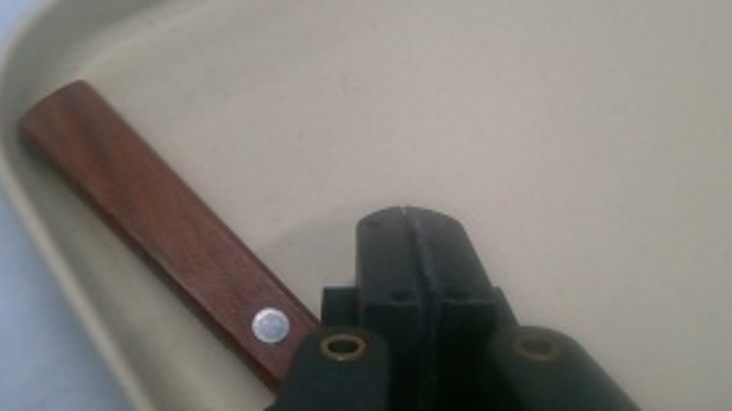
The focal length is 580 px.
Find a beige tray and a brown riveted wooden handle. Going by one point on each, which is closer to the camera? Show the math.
Beige tray: at (619, 94), depth ≈ 13.9 cm
Brown riveted wooden handle: at (160, 216), depth ≈ 10.4 cm
Depths: 10.4 < 13.9
Closer: brown riveted wooden handle
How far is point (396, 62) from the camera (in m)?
0.134
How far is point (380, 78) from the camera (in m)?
0.132
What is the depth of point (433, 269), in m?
0.085
